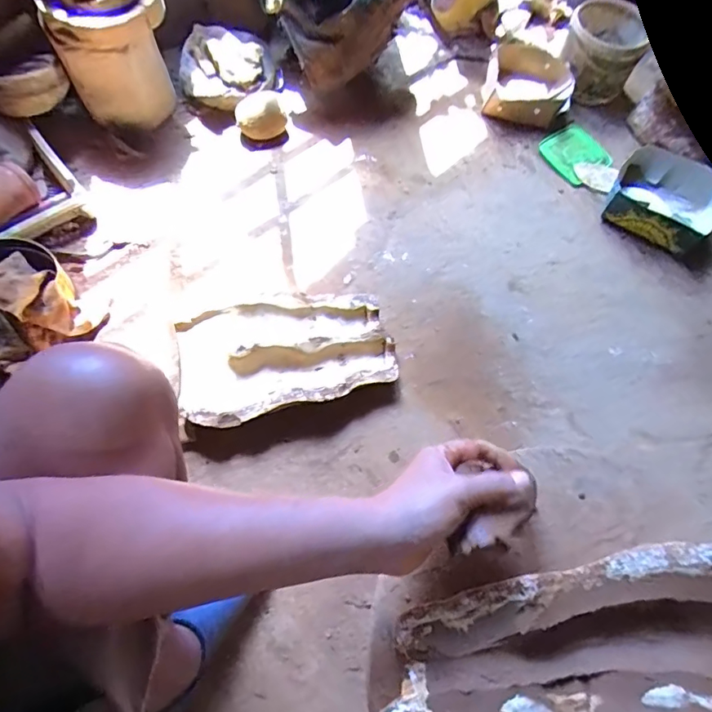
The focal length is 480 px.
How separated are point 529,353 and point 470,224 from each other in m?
0.293

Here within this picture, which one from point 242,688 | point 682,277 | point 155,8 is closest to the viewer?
point 242,688

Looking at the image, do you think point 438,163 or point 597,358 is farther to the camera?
point 438,163

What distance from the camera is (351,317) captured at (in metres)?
0.831

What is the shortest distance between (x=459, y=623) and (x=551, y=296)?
0.674 meters

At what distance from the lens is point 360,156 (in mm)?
1027

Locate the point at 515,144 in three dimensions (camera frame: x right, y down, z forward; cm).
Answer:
(35.2, -46.8, 105.6)

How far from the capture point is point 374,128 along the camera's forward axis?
112.8 cm

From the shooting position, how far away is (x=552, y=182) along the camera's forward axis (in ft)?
3.370

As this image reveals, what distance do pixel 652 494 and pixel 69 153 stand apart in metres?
1.234

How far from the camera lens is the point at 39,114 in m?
0.938

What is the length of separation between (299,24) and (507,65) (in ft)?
1.546

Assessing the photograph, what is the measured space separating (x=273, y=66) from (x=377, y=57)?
0.757 feet

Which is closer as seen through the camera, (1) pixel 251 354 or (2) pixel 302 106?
(1) pixel 251 354

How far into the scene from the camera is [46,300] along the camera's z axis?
74.3 cm

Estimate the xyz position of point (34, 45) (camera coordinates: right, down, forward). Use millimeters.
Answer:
(-570, -552, 849)

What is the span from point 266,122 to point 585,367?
783 millimetres

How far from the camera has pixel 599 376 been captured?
854 mm

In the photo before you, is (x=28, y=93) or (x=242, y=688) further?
(x=28, y=93)

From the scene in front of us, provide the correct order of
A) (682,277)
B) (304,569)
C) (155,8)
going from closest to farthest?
(304,569), (155,8), (682,277)

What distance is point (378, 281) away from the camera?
0.906 metres

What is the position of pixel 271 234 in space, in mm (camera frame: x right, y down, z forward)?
(-164, -236, 930)

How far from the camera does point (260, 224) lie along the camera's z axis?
3.091ft
